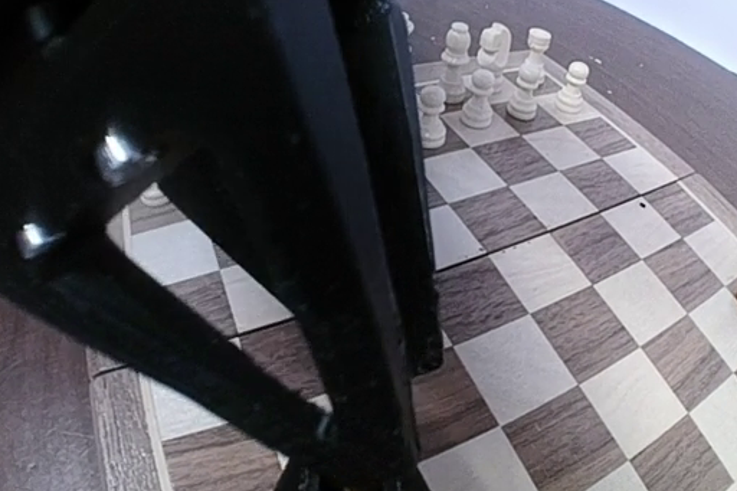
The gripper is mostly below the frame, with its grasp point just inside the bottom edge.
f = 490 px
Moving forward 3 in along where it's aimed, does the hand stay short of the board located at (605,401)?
no
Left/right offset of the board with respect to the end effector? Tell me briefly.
Something like 3 in right.
